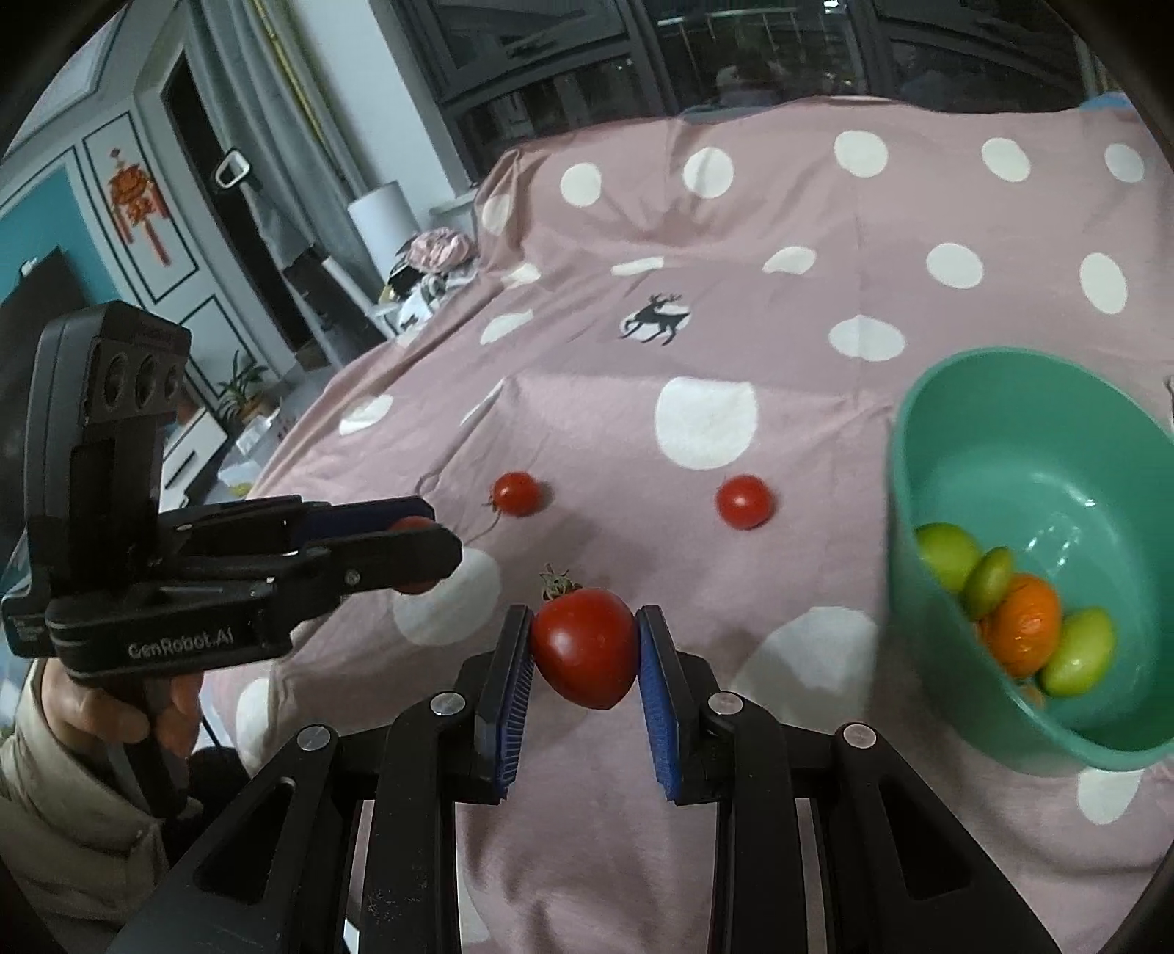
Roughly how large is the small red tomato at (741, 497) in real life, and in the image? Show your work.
Real span ≈ 2.8 cm
Opposite edges: (730, 478), (759, 526)
Span in the image = √((759 - 730)² + (526 - 478)²) = 56 px
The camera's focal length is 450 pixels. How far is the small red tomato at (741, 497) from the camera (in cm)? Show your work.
Distance = focal length × real span / span in the image = 450 × 2.8 / 56 = 22.5 cm
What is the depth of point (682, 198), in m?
0.477
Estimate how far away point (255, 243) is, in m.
1.642
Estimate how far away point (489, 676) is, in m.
0.087
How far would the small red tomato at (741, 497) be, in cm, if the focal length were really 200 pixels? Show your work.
Distance = focal length × real span / span in the image = 200 × 2.8 / 56 = 10.0 cm
